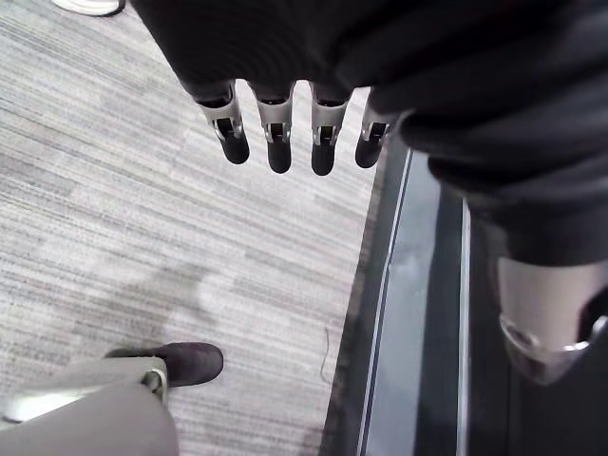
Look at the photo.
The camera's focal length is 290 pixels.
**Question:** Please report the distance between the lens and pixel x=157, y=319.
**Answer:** Around 0.512 meters.

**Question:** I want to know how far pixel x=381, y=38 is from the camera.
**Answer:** Estimated at 0.056 meters.

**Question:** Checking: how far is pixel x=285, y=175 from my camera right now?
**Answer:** I'd estimate 0.693 meters.

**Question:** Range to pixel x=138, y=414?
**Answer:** About 0.260 meters.

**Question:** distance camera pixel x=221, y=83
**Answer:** That's 0.089 meters.

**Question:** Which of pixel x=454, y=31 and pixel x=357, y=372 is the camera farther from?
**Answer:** The farther one is pixel x=357, y=372.

